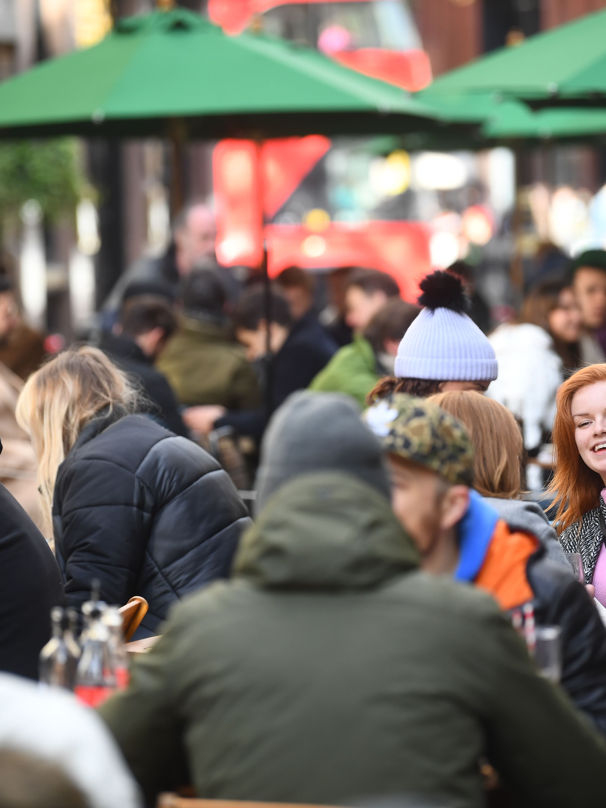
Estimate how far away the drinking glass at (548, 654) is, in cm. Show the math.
Edges: (553, 625), (553, 683)
Physical size ≈ 11.7 cm
Size in pixels = 683 - 625 = 58 px
Focal length ≈ 3110 px
Distance = focal length * physical size / size in pixels = 3110 * 11.7 / 58 = 627.4 cm
